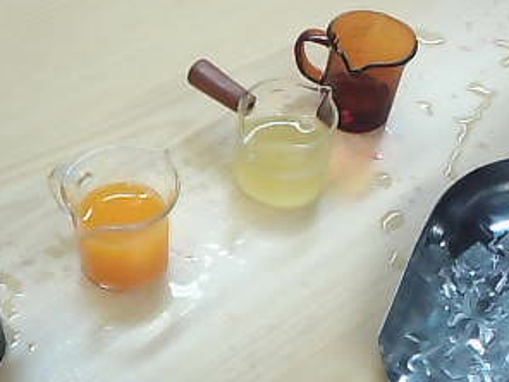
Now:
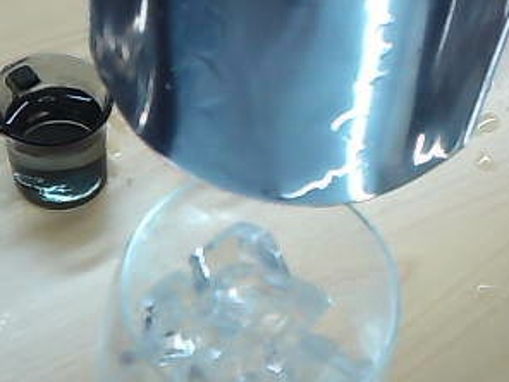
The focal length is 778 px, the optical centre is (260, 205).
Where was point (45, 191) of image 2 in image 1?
out of view
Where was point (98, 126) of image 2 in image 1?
out of view
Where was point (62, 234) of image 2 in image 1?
out of view
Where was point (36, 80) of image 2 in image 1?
out of view
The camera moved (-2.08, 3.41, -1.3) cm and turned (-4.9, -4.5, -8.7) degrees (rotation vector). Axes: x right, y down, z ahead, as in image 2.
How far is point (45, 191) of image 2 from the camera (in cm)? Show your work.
Match in image 1: out of view, so can't triangulate
Depth: about 40.4 cm
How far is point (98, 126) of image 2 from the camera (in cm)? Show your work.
Match in image 1: out of view, so can't triangulate
Depth: about 38.5 cm
